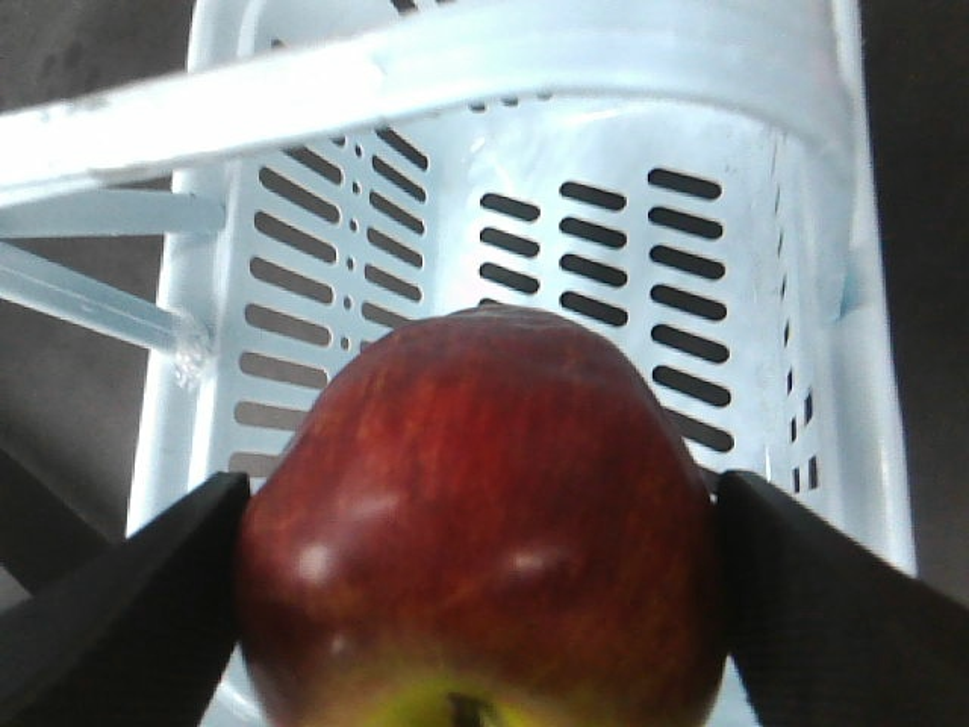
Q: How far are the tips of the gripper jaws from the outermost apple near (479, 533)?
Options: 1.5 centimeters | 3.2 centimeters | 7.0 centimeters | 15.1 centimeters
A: 3.2 centimeters
